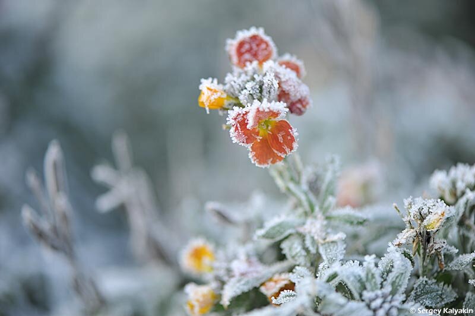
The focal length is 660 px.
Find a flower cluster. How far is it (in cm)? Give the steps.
Location: (259, 96)
Edges: (247, 29), (271, 164)
Size in pixels = √((271 - 247)² + (164 - 29)²) = 137 px
True size ≈ 4.3 cm
Depth = focal length × true size / size in pixels = 660 × 4.3 / 137 = 20.7 cm
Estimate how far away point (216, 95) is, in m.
0.21
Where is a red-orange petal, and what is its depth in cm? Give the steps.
Location: (251, 47)
Edges: (228, 51), (273, 43)
Size in pixels = √((273 - 228)² + (51 - 43)²) = 46 px
True size ≈ 1.6 cm
Depth = focal length × true size / size in pixels = 660 × 1.6 / 46 = 23.0 cm
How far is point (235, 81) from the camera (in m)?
0.21
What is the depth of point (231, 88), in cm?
21.1
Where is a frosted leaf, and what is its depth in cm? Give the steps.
Location: (249, 281)
Edges: (221, 296), (288, 262)
Size in pixels = √((288 - 221)² + (296 - 262)²) = 75 px
True size ≈ 2.6 cm
Depth = focal length × true size / size in pixels = 660 × 2.6 / 75 = 22.9 cm
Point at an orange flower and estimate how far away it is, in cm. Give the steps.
Location: (263, 132)
Edges: (234, 107), (288, 154)
Size in pixels = √((288 - 234)² + (154 - 107)²) = 72 px
True size ≈ 2.2 cm
Depth = focal length × true size / size in pixels = 660 × 2.2 / 72 = 20.2 cm
